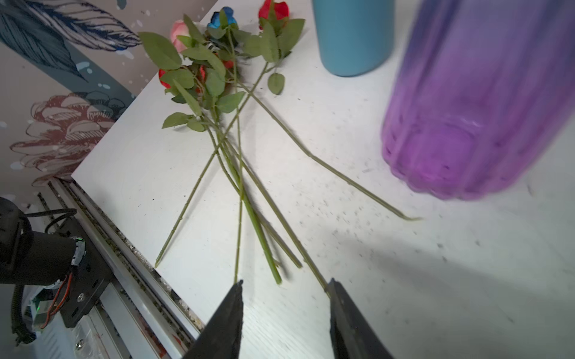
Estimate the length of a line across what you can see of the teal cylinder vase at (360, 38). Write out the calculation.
Actual span ≈ 9.4 cm
Edge pixels: (317, 38), (393, 38)
Span in the image = 393 − 317 = 76 px
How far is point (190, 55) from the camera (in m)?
0.34
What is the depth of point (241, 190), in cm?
25.3
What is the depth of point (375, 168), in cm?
21.3
